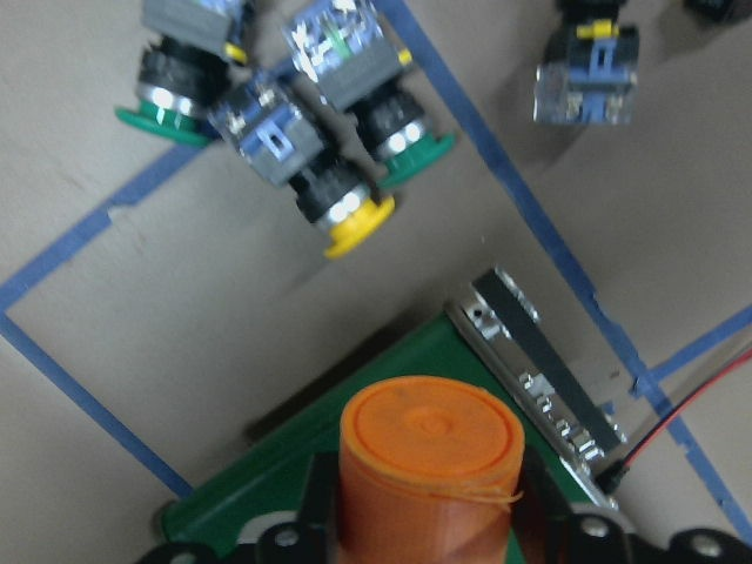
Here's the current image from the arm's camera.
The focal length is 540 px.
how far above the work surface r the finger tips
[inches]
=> The tips are 4.8 in up.
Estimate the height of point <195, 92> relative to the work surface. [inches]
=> Its height is 1.1 in.
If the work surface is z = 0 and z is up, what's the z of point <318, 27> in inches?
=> It's 1.1 in up.
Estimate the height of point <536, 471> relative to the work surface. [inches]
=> It's 5.9 in up.
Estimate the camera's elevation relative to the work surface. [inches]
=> The camera is at 10.1 in.
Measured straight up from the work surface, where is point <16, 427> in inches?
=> It's 0.0 in up.
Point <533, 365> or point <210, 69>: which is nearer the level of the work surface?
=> Point <210, 69> is lower.
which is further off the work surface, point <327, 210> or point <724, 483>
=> It's point <327, 210>.
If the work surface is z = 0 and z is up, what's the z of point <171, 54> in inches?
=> Its height is 1.1 in.
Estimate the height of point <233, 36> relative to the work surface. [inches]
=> It's 1.0 in up.
